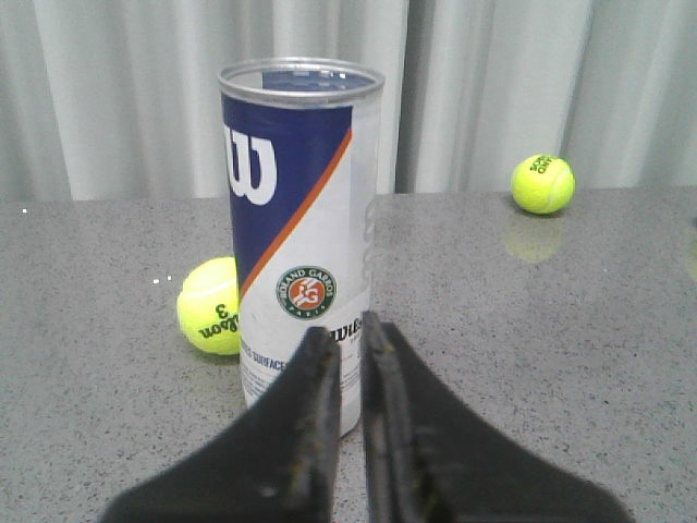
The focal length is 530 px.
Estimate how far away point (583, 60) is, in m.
0.624
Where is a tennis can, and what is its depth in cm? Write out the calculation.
Location: (300, 234)
Opposite edges: (233, 240), (370, 249)
Span in the image = √((370 - 233)² + (249 - 240)²) = 137 px
Physical span ≈ 6.6 cm
Depth = focal length × physical span / span in the image = 530 × 6.6 / 137 = 25.5 cm
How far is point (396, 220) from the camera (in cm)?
59.7
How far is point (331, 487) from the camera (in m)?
0.087
